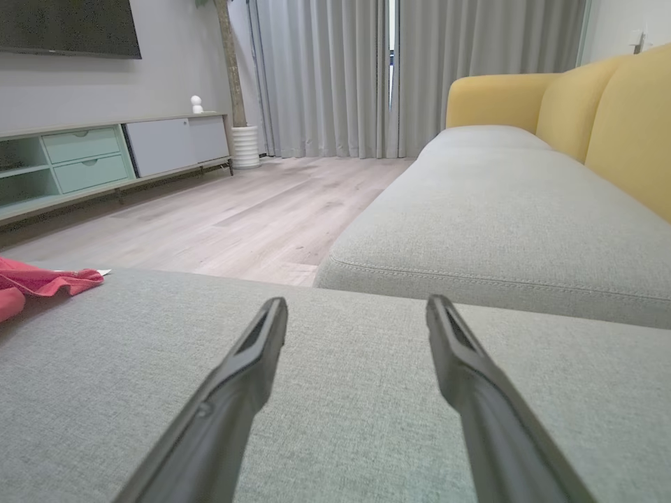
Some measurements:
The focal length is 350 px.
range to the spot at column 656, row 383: 19 cm.
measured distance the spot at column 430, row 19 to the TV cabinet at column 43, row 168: 297 cm.
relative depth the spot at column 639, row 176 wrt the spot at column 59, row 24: -119 cm.
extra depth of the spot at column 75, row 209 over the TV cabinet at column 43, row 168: 52 cm.
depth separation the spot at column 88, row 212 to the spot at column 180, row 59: 63 cm.
